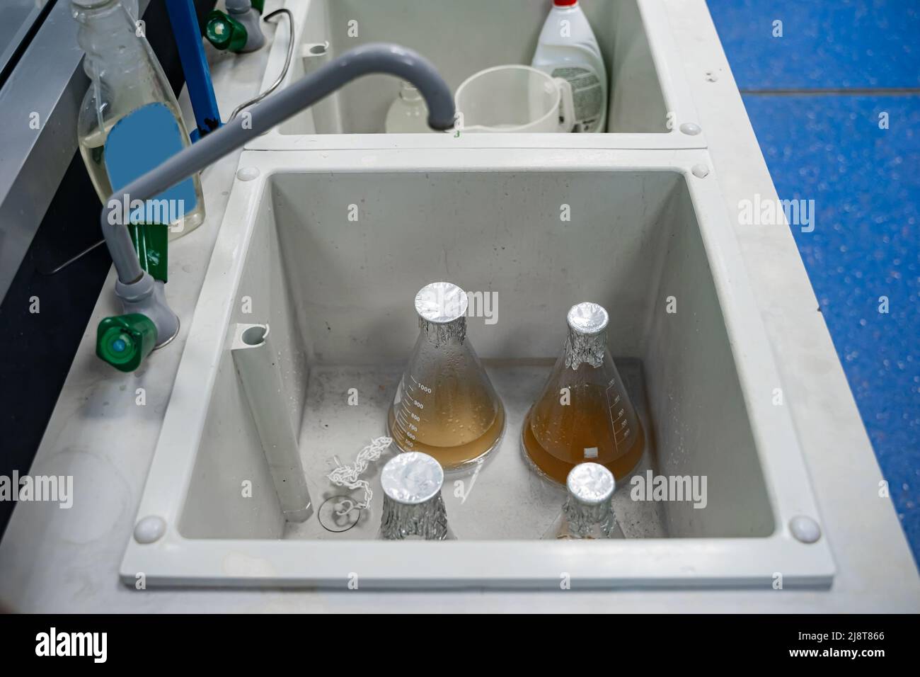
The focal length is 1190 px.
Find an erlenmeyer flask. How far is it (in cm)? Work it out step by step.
Pixel: (444, 387)
Edges: (437, 282), (451, 468)
Span in pixels = sqrt((451 - 437)**2 + (468 - 282)**2) = 187 px
Physical span ~ 18.4 cm
Distance from the camera = focal length * physical span / span in pixels = 1190 * 18.4 / 187 = 117.1 cm
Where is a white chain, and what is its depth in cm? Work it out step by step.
Pixel: (357, 471)
Edges: (337, 513), (379, 437)
Span in pixels = sqrt((379 - 337)**2 + (513 - 437)**2) = 87 px
Physical span ~ 8.8 cm
Distance from the camera = focal length * physical span / span in pixels = 1190 * 8.8 / 87 = 120.4 cm
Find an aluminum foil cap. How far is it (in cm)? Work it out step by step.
Pixel: (586, 334)
Edges: (576, 368), (589, 301)
Span in pixels = sqrt((589 - 576)**2 + (368 - 301)**2) = 68 px
Physical span ~ 6.3 cm
Distance from the camera = focal length * physical span / span in pixels = 1190 * 6.3 / 68 = 110.2 cm
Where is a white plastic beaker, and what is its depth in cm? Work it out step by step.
Pixel: (514, 101)
Edges: (453, 100), (573, 104)
Span in pixels = sqrt((573 - 453)**2 + (104 - 100)**2) = 120 px
Physical span ~ 14.3 cm
Distance from the camera = focal length * physical span / span in pixels = 1190 * 14.3 / 120 = 141.8 cm
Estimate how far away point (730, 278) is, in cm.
106.6
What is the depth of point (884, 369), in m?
1.270
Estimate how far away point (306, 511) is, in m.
1.168
